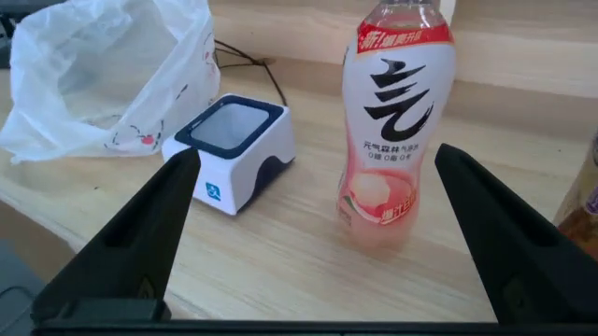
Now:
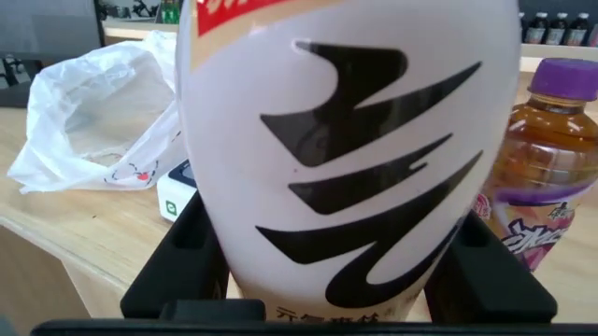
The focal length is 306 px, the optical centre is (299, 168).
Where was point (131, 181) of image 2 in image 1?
[134, 146]
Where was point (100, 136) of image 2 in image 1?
[101, 96]
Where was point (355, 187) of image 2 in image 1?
moved
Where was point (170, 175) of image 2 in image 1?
[176, 138]
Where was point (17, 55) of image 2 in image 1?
[4, 8]
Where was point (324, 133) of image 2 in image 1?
moved
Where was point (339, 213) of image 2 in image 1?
moved
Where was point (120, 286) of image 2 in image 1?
hidden
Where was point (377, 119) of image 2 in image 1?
moved
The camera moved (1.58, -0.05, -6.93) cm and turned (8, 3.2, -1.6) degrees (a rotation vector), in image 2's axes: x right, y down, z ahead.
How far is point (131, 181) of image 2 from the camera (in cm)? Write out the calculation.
In image 1: (134, 146)
Lens distortion: small
Without the rotation = (134, 146) rotated by (-8, -3.2, 1.6) degrees = (112, 184)
Parallax in x = 112 - 131 = -19 px
Pixels from centre = 112 - 299 = -187 px
Depth = (focal length * move right - pixels from centre * move ahead) / parallax = (306 * 1.58 - (-187) * (-6.93)) / (-19) = (483.48 - 1295.91) / (-19) = -812.43 / (-19) = 42.8 cm
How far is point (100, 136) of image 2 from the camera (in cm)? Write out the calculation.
In image 1: (101, 96)
Lens distortion: small
Without the rotation = (101, 96) rotated by (-8, -3.2, 1.6) degrees = (83, 132)
Parallax in x = 83 - 100 = -17 px
Pixels from centre = 83 - 299 = -216 px
Depth = (focal length * move right - pixels from centre * move ahead) / parallax = (306 * 1.58 - (-216) * (-6.93)) / (-17) = (483.48 - 1496.88) / (-17) = -1013.4 / (-17) = 59.6 cm
